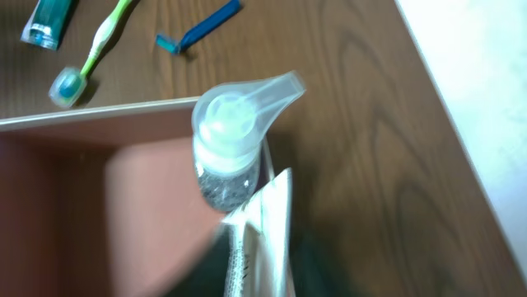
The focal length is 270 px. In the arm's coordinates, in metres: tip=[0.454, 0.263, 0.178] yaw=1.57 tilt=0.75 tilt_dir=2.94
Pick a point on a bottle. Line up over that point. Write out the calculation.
Bottle: at (239, 108)
Going straight down, the gripper lands at: (260, 245)
Gap right in the image: about -0.007 m
Gap up in the image: about 0.059 m
Image right, in the arm's axes = (cos(yaw), sin(yaw)) = (cos(1.57), sin(1.57)) = (0.001, 1.000)
Image up, in the arm's axes = (-sin(yaw), cos(yaw)) = (-1.000, 0.001)
Move = gap right * image right + gap up * image up = -0.007 * (0.001, 1.000) + 0.059 * (-1.000, 0.001) = (-0.059, -0.007) m
Goal = tip + move = (0.454, 0.263) + (-0.059, -0.007) = (0.395, 0.256) m
Distance to move = sqrt((-0.059)^2 + (-0.007)^2) = 0.059 m
Already lined up (within 0.02 m)? 0.059 >= 0.02, so no
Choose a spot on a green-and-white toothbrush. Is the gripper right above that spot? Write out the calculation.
Green-and-white toothbrush: at (70, 82)
Going straight down, the gripper lands at: (260, 245)
Gap right in the image: about -0.160 m
Gap up in the image: about 0.141 m
Image right, in the arm's axes = (cos(yaw), sin(yaw)) = (cos(1.57), sin(1.57)) = (0.001, 1.000)
Image up, in the arm's axes = (-sin(yaw), cos(yaw)) = (-1.000, 0.001)
Move = gap right * image right + gap up * image up = -0.160 * (0.001, 1.000) + 0.141 * (-1.000, 0.001) = (-0.141, -0.160) m
Goal = tip + move = (0.454, 0.263) + (-0.141, -0.160) = (0.313, 0.103) m
Distance to move = sqrt((-0.141)^2 + (-0.160)^2) = 0.213 m
Lined up (within 0.02 m)? 0.213 >= 0.02, so no
